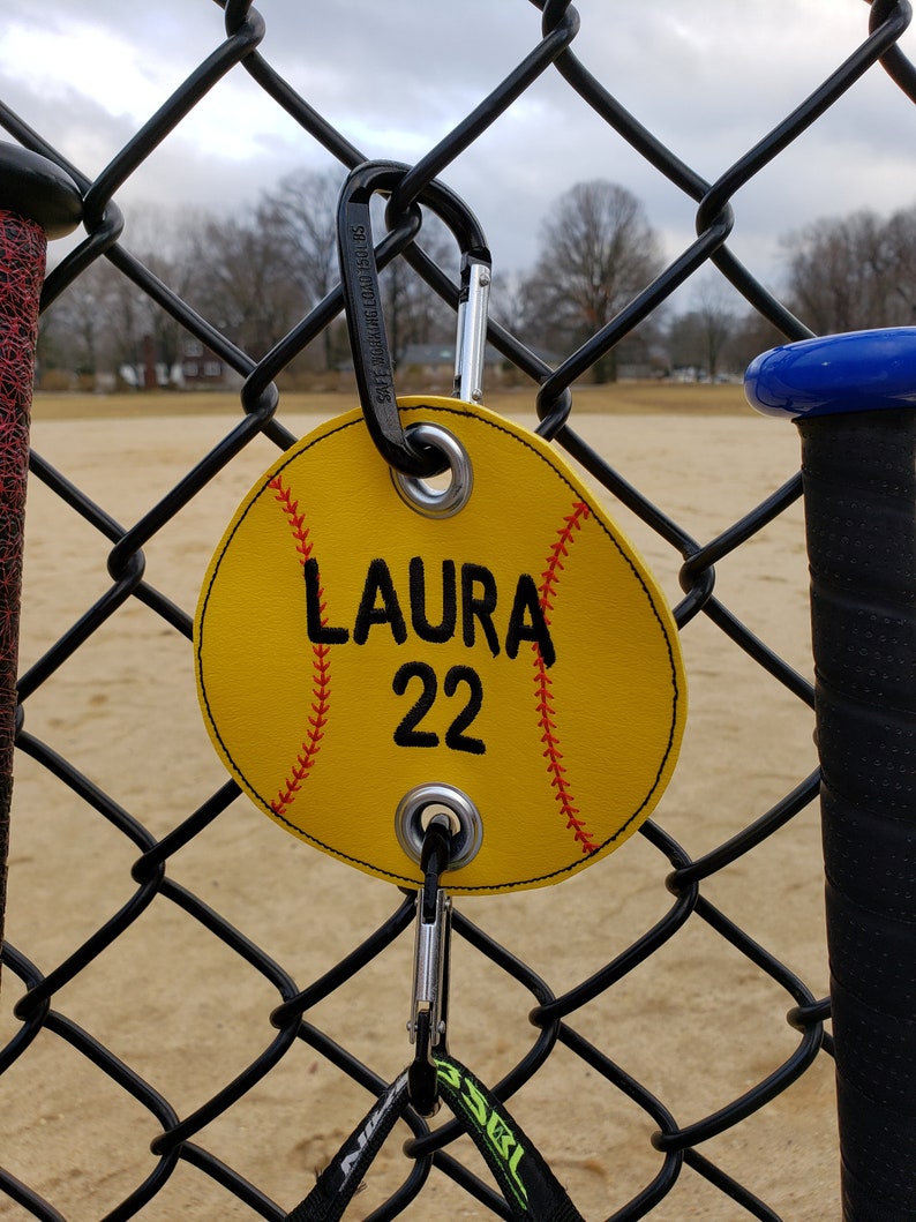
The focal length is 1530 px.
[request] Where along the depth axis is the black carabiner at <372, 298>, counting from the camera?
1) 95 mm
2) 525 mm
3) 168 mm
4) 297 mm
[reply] 4
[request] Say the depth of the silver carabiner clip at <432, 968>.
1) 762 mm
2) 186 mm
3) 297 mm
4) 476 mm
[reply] 3
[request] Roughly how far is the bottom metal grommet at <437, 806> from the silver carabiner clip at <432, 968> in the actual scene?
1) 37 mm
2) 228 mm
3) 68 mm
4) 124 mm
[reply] 1
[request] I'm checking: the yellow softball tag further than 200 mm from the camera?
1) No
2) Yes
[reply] 2
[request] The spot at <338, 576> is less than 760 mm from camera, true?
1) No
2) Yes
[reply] 2
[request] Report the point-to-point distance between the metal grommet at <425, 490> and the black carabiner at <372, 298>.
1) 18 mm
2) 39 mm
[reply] 2
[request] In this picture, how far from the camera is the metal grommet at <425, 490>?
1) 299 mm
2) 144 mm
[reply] 1
